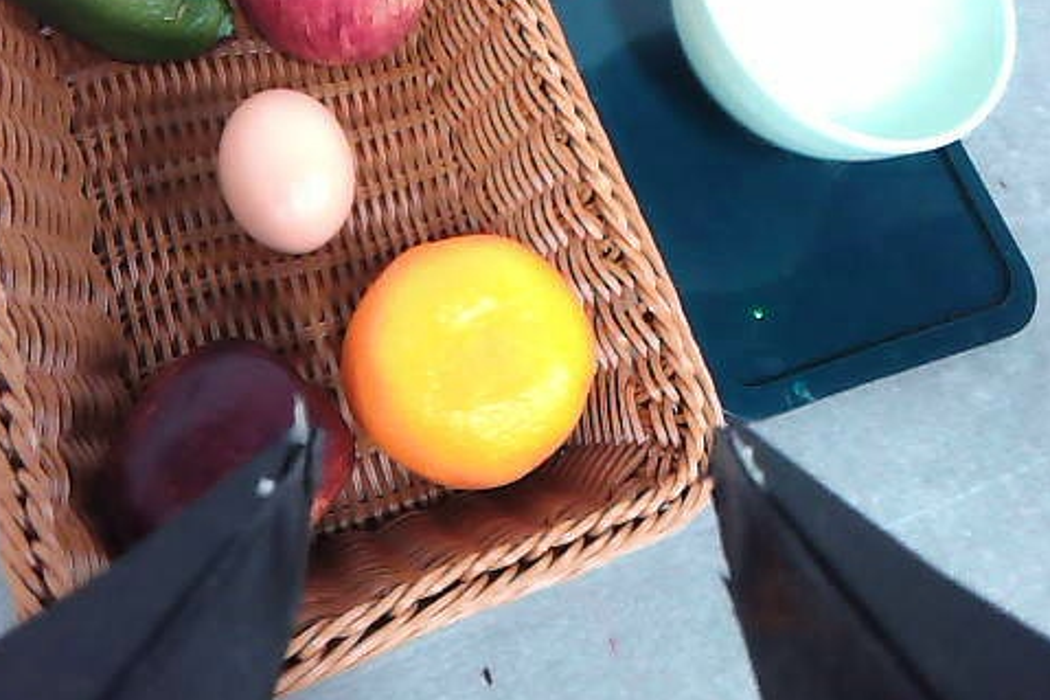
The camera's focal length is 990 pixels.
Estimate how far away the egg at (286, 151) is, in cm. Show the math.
Real size ≈ 5.5 cm
Edges: (286, 91), (286, 251)
Size in pixels = 251 - 91 = 160 px
Depth = focal length · real size / size in pixels = 990 · 5.5 / 160 = 34.0 cm
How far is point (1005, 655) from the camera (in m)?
0.08
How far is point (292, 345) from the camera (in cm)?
33.9
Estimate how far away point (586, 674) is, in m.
0.33
